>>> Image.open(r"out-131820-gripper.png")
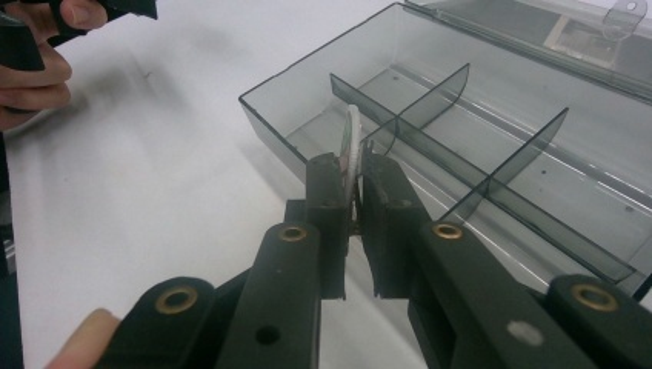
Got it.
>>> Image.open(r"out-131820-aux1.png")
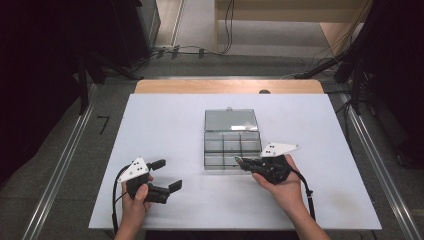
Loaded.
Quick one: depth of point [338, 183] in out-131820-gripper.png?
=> Around 88 millimetres.
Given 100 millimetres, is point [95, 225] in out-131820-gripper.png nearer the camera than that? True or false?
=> False.
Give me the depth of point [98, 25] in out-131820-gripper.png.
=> Around 237 millimetres.
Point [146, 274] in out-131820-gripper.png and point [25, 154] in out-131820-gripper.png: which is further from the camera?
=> Point [25, 154] in out-131820-gripper.png.
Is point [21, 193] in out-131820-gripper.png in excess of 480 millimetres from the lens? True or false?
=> False.
